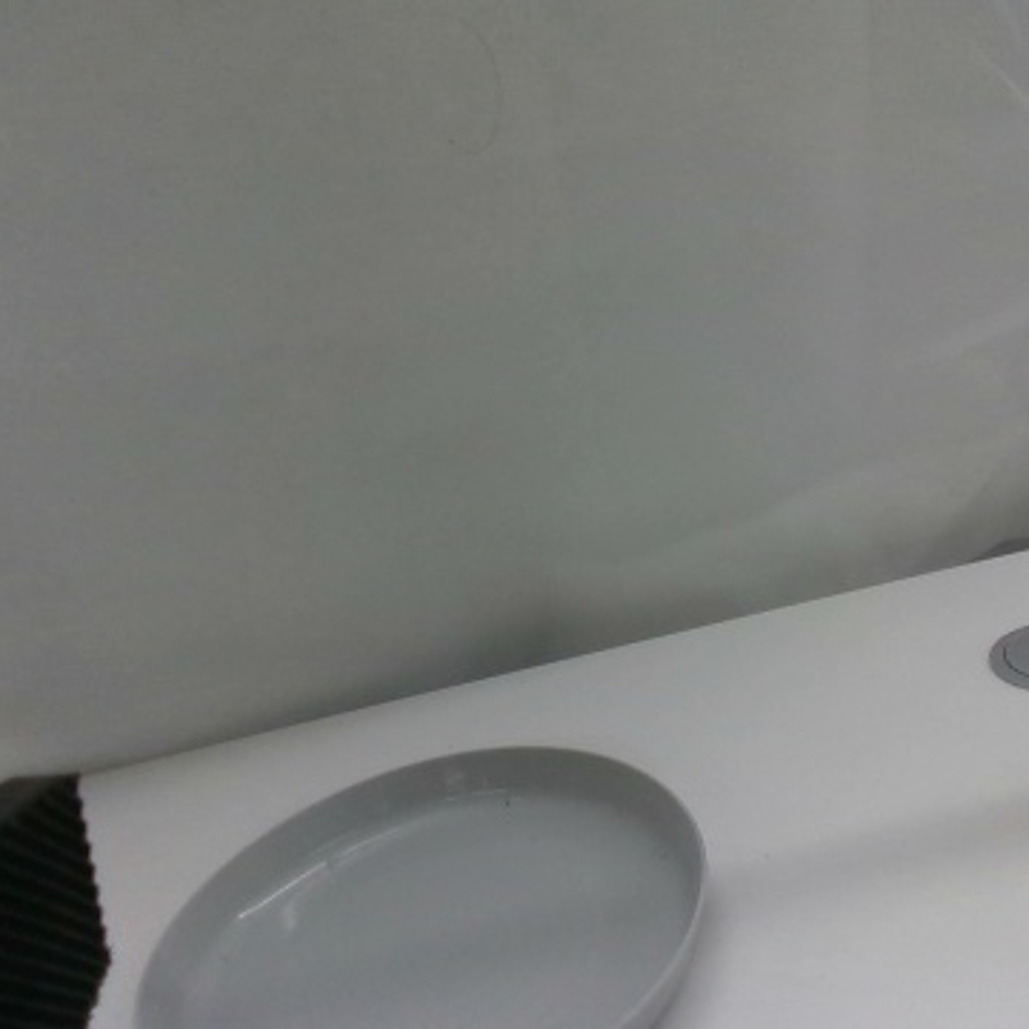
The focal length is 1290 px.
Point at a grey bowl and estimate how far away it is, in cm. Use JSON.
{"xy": [430, 901], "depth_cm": 45.5}
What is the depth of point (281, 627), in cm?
61.3
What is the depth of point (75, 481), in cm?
57.8
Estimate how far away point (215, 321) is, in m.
0.56
